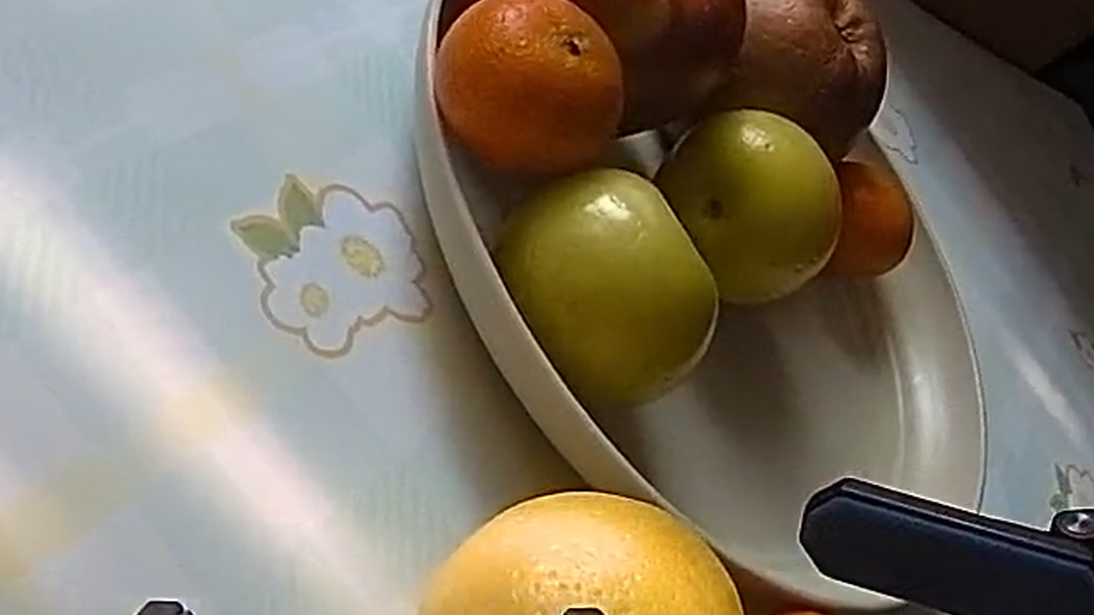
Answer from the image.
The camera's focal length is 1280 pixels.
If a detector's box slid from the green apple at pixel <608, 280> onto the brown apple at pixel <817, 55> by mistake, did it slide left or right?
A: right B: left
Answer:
A
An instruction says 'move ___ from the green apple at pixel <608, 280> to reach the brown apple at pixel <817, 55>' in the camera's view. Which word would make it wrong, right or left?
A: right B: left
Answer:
B
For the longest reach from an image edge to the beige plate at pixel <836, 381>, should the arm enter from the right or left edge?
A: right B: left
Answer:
B
